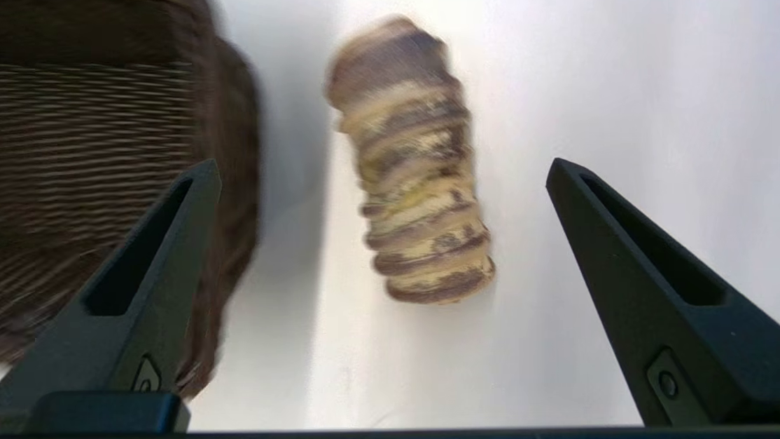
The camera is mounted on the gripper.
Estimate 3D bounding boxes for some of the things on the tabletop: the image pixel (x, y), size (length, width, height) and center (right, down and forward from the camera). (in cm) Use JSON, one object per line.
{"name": "brown ridged root", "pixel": [405, 118], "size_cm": [14.6, 6.3, 4.6], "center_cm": [1.3, -3.1, 24.7]}

